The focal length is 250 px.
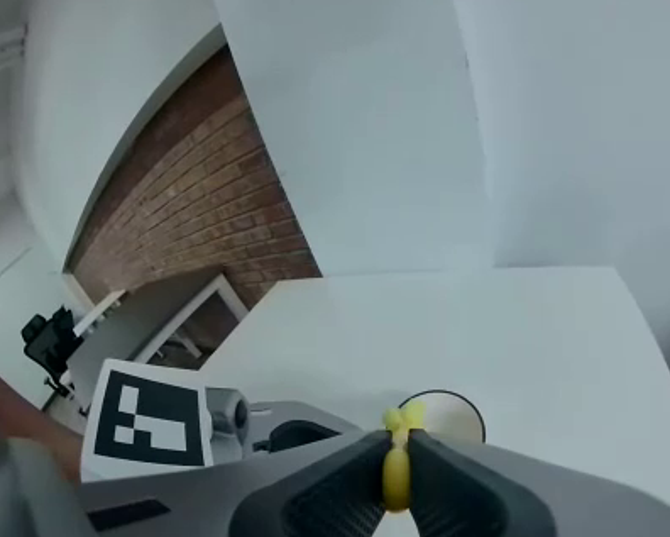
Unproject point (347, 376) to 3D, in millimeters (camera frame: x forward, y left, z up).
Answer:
(351, -14, -155)

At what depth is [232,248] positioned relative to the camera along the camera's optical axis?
1.083 meters

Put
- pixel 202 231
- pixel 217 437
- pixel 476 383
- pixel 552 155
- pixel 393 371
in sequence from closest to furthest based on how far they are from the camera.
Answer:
pixel 217 437
pixel 476 383
pixel 393 371
pixel 552 155
pixel 202 231

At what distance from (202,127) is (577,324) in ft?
3.596

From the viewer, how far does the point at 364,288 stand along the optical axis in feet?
1.737

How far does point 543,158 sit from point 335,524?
24.70 inches

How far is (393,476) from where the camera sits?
0.085m

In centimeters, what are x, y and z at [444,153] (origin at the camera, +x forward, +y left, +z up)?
(37.0, -16.4, 18.8)

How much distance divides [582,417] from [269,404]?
30.8 cm

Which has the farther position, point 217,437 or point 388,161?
point 388,161

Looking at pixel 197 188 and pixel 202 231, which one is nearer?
pixel 197 188

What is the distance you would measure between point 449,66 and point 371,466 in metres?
0.452

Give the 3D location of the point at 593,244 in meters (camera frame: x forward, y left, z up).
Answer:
(0.413, -0.593, 0.080)

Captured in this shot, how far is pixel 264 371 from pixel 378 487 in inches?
15.11

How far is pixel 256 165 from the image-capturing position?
0.797 m

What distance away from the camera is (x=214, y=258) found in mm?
1186

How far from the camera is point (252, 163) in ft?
2.622

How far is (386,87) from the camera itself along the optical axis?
1.179ft

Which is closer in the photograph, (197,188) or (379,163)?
(379,163)

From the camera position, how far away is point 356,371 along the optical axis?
0.352m

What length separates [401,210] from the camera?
0.460m

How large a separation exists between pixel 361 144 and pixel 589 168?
0.468 meters

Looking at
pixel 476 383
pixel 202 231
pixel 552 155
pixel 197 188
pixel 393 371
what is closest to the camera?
pixel 476 383
